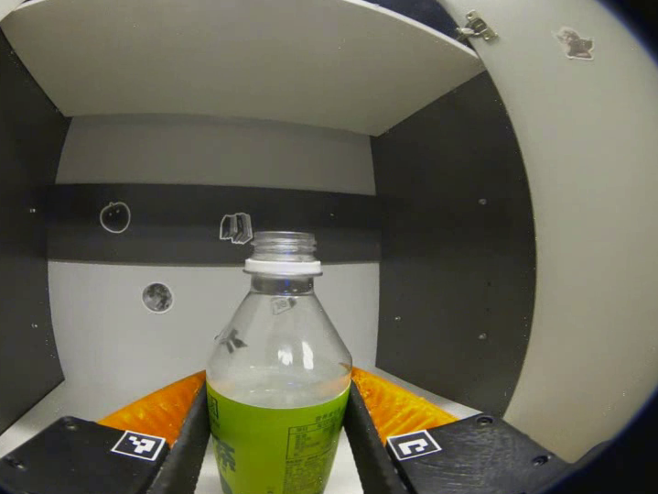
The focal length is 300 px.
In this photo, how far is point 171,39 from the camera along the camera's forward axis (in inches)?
7.22

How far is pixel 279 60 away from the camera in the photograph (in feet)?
0.834

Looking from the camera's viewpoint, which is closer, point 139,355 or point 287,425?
point 287,425

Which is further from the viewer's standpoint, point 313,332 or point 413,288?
point 413,288

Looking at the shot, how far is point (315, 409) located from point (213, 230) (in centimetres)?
31.5

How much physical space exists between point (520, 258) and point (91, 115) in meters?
0.556

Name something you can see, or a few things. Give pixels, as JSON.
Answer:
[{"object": "clear bottle", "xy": [279, 417]}]

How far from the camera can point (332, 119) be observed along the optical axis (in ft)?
1.331

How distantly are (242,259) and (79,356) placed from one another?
0.287 metres

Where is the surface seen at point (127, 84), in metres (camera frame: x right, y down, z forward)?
(-0.226, -0.218, 0.235)

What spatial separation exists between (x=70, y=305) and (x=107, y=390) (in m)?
0.150

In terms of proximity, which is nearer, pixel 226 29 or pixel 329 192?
pixel 226 29

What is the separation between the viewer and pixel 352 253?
451mm

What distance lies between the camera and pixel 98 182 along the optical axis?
287mm

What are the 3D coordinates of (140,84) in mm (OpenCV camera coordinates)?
(-212, -218, 243)

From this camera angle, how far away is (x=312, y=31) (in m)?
0.210

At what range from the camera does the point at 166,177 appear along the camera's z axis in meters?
0.331

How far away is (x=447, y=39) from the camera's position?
21.9 centimetres
